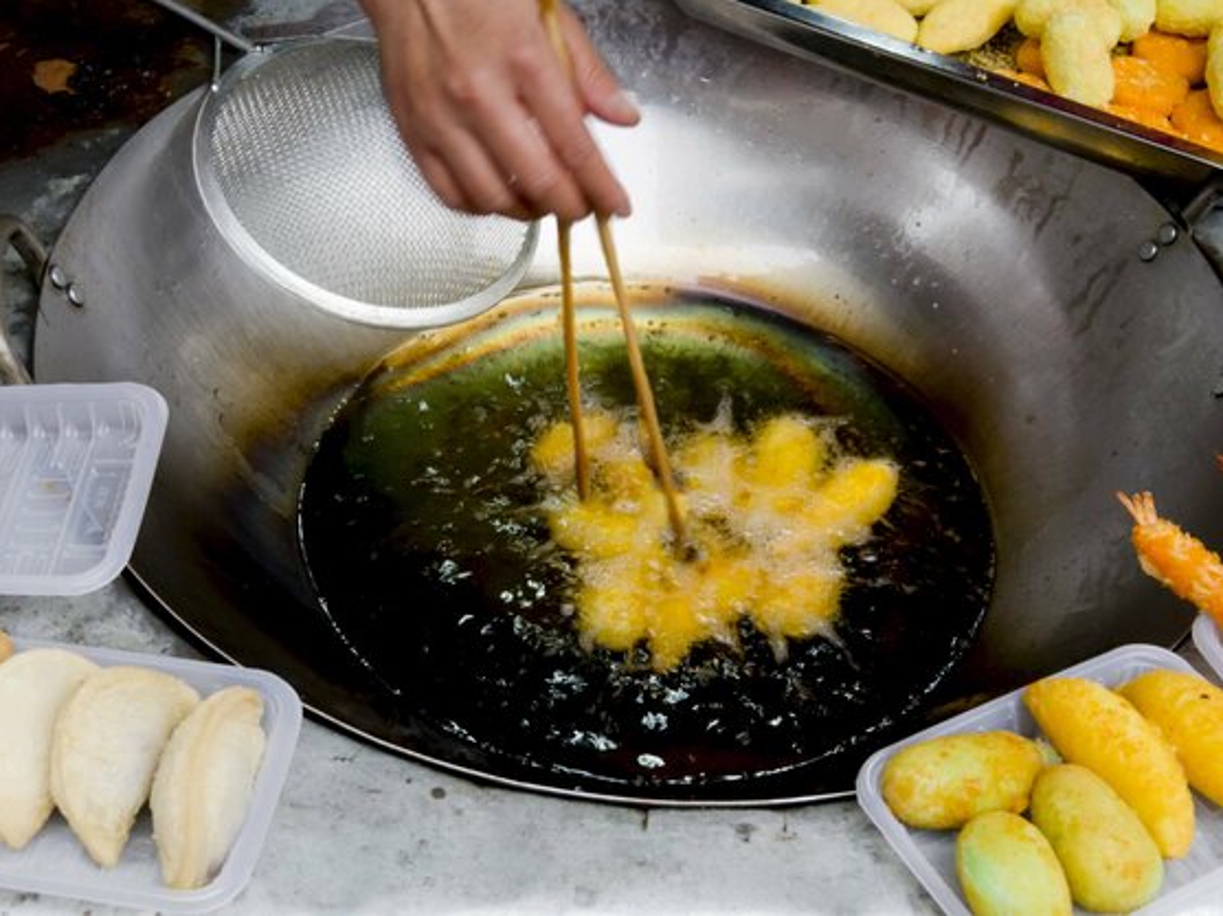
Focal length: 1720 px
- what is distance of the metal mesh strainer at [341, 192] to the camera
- 0.878 m
